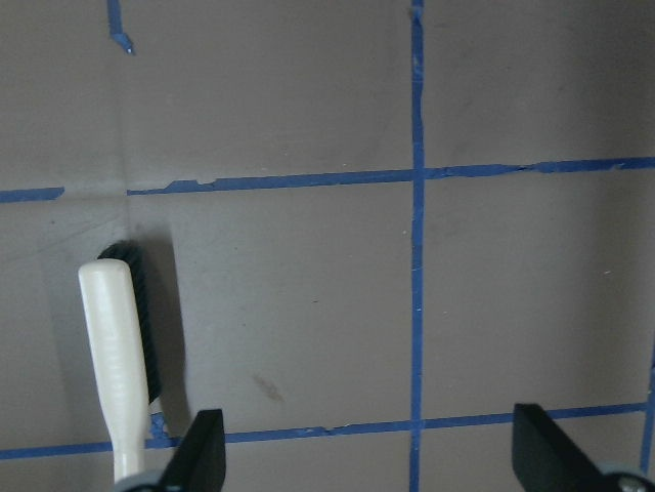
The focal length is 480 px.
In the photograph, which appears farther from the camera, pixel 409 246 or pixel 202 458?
pixel 409 246

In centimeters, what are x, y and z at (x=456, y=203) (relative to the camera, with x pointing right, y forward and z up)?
(11.4, 42.7, 3.8)

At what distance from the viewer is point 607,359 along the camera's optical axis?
464 millimetres

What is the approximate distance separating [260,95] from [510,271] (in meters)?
0.27

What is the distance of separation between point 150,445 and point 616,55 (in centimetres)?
55.1

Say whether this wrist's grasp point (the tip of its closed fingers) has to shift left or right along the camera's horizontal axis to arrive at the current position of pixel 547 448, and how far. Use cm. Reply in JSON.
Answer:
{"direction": "right", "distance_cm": 4.4}

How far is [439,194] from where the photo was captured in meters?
0.42

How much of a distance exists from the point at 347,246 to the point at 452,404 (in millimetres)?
189

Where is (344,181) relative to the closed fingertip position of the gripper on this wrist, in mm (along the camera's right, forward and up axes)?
(1, 258, 114)

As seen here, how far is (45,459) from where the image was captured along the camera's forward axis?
1.486 feet

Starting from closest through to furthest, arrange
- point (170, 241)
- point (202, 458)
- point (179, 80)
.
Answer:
point (202, 458), point (179, 80), point (170, 241)

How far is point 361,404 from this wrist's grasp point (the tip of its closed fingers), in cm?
31.4

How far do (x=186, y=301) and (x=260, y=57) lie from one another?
0.22 metres

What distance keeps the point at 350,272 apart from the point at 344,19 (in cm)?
21.4

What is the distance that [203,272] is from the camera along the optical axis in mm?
427

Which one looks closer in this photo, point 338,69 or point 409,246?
point 338,69

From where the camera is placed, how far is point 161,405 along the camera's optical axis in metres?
0.45

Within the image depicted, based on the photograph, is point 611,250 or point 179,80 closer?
point 179,80

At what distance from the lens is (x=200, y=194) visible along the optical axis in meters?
0.41

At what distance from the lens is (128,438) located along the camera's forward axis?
0.40 metres

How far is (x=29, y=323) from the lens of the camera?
428 mm

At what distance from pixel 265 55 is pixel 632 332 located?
0.43 metres

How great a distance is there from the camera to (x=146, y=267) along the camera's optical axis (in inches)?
16.68

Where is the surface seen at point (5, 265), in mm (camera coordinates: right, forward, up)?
(-285, 417, -18)

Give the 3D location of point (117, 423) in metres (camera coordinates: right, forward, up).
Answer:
(-0.177, 0.397, -0.148)

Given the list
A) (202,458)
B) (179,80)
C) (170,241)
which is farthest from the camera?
(170,241)

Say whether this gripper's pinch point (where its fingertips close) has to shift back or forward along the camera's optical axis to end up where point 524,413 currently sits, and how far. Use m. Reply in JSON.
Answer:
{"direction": "back", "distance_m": 0.023}
